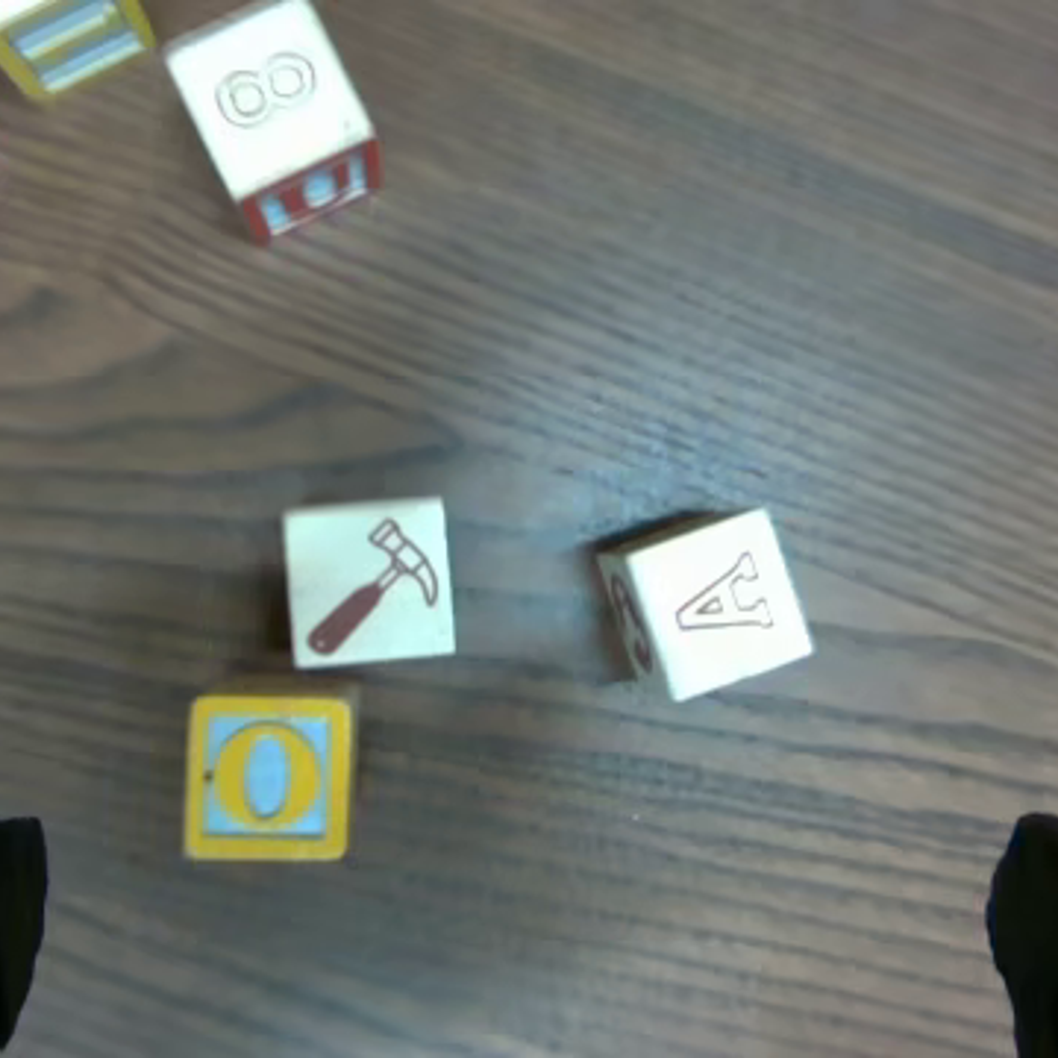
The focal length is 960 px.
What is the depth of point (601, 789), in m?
0.211
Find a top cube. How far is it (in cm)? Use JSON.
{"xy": [57, 42], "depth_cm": 19.0}
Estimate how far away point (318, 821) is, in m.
0.177
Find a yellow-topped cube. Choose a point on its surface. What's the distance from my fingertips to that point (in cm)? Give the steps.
Where the fingertips would meet: pixel (471, 869), depth: about 9.5 cm
Yellow-topped cube: pixel (274, 730), depth: about 17.7 cm
Ahead = object depth - fingertip depth = 17.7 - 9.5 = 8.2 cm
Right of the fingertips: about -3.7 cm
Down from the fingertips: about 0.3 cm
Distance = sqrt(ahead^2 + right^2 + down^2) = sqrt(8.2^2 + (-3.7)^2 + 0.3^2) = 9.0 cm
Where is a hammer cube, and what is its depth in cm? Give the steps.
Position in the image: (365, 548)
Opposite edges: (361, 502), (375, 661)
Size in the image = sqrt((375 - 361)^2 + (661 - 502)^2) = 160 px
Physical size: about 3.0 cm
Distance from the camera = focal length * physical size / size in the image = 960 * 3.0 / 160 = 18.0 cm
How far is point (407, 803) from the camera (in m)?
0.208
